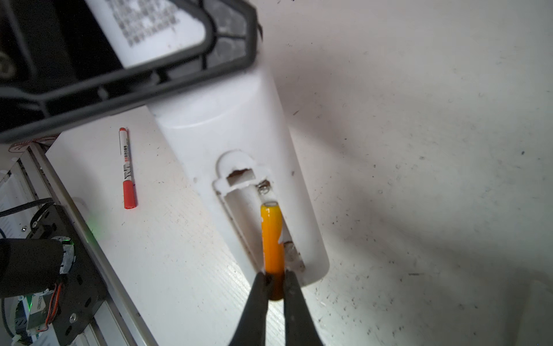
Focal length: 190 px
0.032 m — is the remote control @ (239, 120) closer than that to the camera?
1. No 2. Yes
1.
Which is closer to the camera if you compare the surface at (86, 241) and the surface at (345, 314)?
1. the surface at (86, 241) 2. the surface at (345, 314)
2.
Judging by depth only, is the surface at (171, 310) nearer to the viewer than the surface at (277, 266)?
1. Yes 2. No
2.
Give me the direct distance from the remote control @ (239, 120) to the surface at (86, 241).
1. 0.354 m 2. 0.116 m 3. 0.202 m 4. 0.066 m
1.
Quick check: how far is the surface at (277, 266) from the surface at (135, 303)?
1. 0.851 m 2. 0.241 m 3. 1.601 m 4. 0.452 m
2.
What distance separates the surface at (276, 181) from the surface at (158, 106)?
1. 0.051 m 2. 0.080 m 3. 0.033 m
1.
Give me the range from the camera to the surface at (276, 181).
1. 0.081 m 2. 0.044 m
1.
